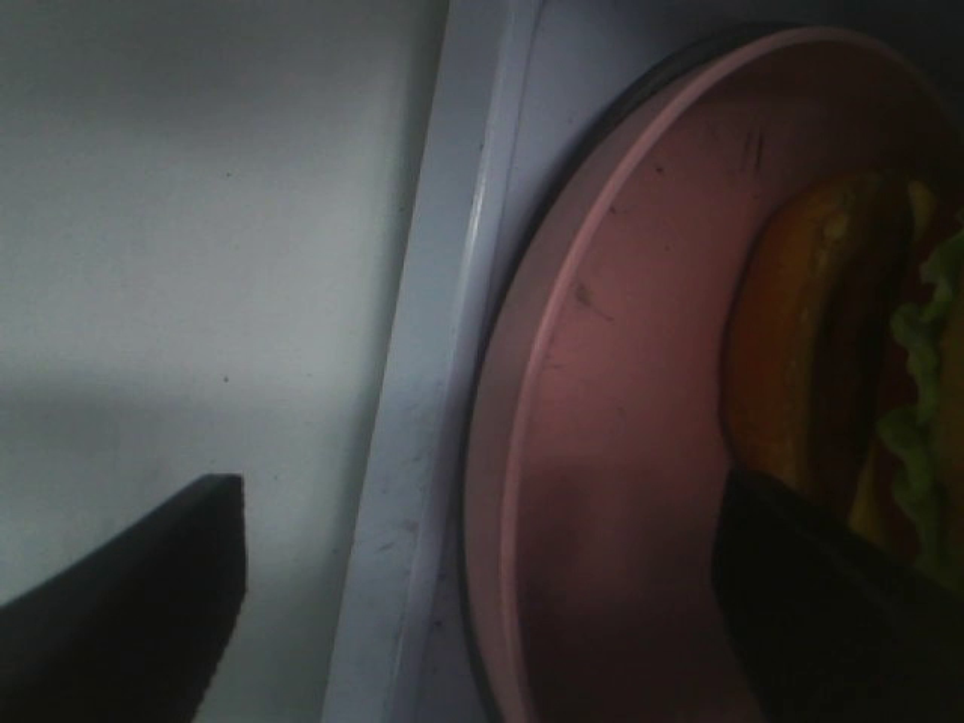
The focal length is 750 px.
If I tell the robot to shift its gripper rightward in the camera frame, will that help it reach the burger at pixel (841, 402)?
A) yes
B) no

A) yes

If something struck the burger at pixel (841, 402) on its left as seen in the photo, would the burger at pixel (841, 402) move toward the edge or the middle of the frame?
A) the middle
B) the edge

B) the edge

